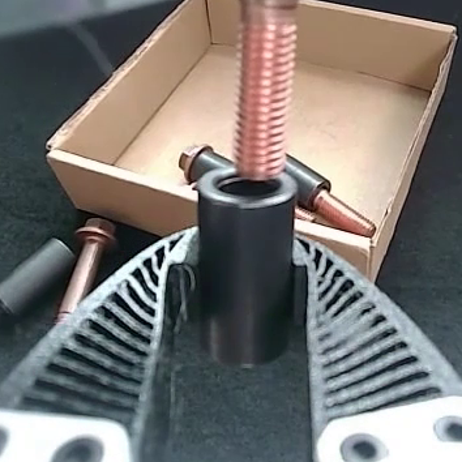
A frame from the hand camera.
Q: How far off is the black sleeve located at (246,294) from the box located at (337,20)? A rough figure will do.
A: 25 centimetres
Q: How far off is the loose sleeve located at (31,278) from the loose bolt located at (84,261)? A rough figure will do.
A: 2 centimetres
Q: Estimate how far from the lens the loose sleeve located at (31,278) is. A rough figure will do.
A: 27 centimetres
